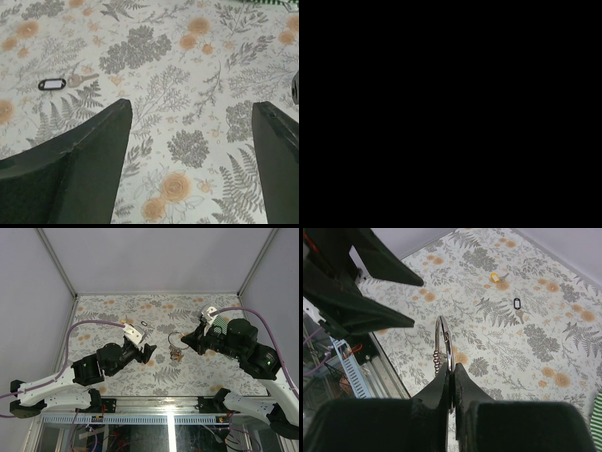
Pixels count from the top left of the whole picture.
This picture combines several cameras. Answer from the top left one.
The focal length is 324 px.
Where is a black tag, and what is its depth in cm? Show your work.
Position in the image: (51, 85)
Endpoints: (38, 84), (66, 84)
Span in pixels = 66 − 38 = 28 px
Physical span ≈ 4.8 cm
Depth = focal length × physical span ÷ span in pixels = 324 × 4.8 ÷ 28 = 55.5 cm
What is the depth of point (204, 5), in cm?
62.7
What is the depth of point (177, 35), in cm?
59.1
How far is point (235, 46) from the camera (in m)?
0.574
